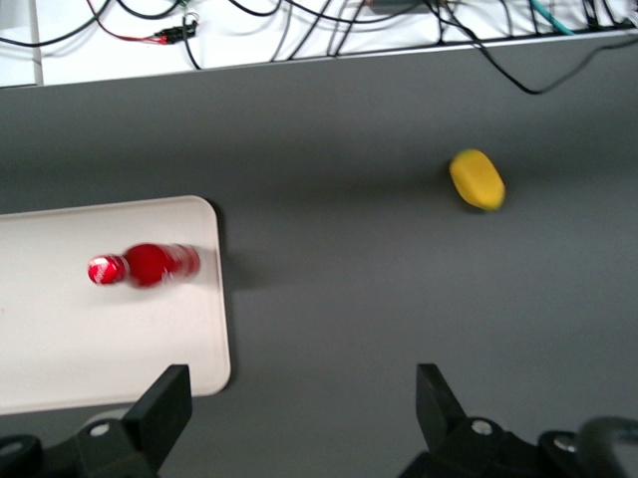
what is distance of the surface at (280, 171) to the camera 0.530 m, roughly.
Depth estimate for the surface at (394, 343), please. 0.523 m from the camera.
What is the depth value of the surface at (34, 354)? Around 0.521 m.
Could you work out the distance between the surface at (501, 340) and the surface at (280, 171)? Roughly 0.382 m.
